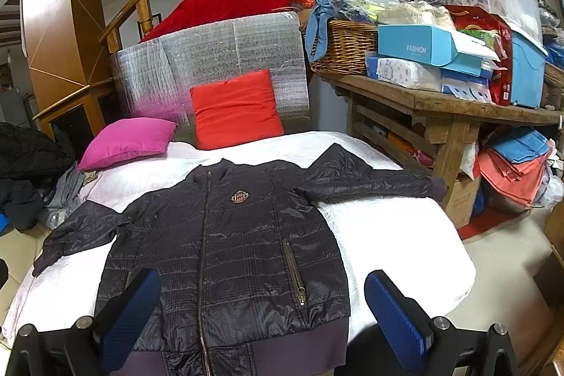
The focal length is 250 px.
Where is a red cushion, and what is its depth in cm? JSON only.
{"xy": [235, 111], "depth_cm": 110.3}
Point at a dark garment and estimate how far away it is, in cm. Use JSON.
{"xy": [244, 253], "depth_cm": 48.0}
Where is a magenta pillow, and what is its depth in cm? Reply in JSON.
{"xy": [131, 138], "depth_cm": 84.6}
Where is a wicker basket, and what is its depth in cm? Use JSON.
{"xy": [350, 39], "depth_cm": 71.7}
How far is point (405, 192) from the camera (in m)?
0.560
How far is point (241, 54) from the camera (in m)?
1.095
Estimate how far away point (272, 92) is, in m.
1.145
